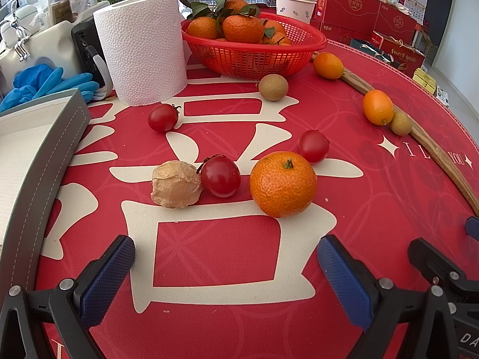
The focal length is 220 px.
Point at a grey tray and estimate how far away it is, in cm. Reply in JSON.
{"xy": [51, 161], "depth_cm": 11.7}
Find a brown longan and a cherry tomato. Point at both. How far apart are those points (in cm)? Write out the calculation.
Brown longan: pixel (273, 87), depth ≈ 17.1 cm
Cherry tomato: pixel (220, 176), depth ≈ 11.6 cm
Difference in the image plane ≈ 8.8 cm
Depth difference = 17.1 - 11.6 = 5.5 cm
Total distance = √(difference in the image plane² + depth difference²) = √(8.8² + 5.5²) = 10.4 cm
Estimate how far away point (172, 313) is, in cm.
9.0
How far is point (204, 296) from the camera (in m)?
0.096
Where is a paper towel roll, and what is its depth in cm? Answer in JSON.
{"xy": [141, 48], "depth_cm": 14.3}
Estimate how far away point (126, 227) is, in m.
0.117
